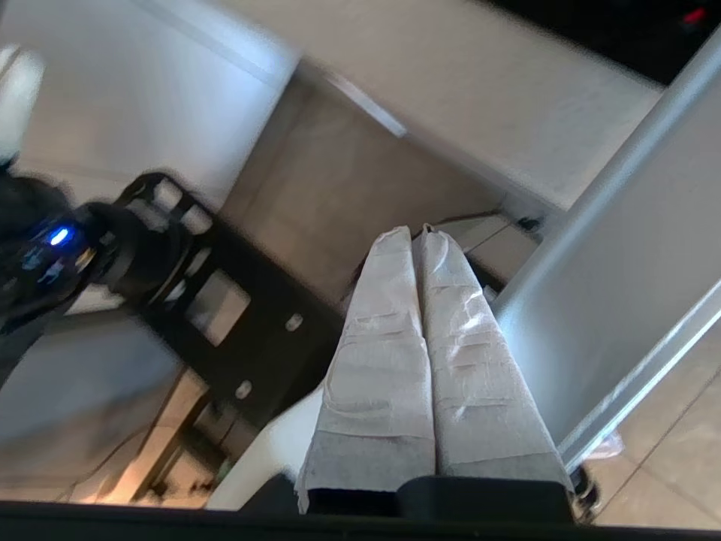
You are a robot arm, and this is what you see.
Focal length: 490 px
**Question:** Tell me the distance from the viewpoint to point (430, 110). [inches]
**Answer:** 14.9

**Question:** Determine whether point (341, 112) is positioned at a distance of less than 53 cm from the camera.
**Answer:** No.

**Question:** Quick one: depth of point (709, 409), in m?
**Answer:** 0.987

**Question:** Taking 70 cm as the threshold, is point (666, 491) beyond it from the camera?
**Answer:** Yes.

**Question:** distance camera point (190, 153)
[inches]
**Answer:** 44.4

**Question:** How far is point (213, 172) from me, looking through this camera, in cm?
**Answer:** 123.6

